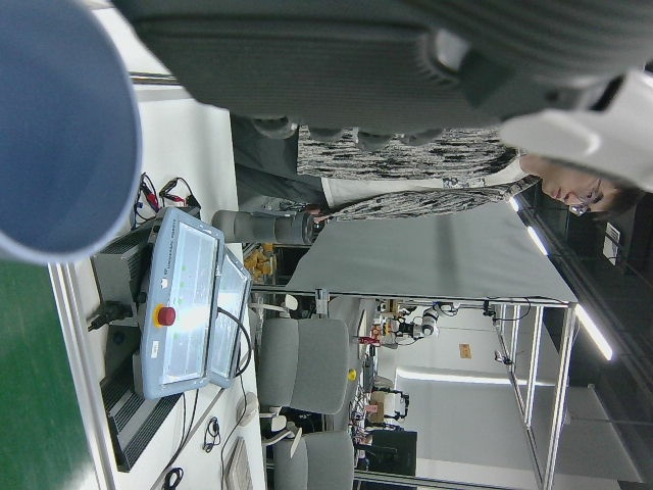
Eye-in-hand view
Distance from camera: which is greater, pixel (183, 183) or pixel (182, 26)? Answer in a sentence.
Measured from the camera, the farther of pixel (183, 183) and pixel (182, 26) is pixel (183, 183).

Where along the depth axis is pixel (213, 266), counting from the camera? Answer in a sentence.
From the viewpoint of this photo, pixel (213, 266) is 0.914 meters away.

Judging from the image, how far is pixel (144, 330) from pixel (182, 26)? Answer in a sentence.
Measured in 3D, the distance from pixel (144, 330) to pixel (182, 26) is 0.700 meters.

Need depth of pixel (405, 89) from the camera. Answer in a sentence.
Pixel (405, 89) appears at a camera distance of 0.092 meters.

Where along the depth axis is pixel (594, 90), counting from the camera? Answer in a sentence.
The camera sees pixel (594, 90) at a depth of 0.089 meters.

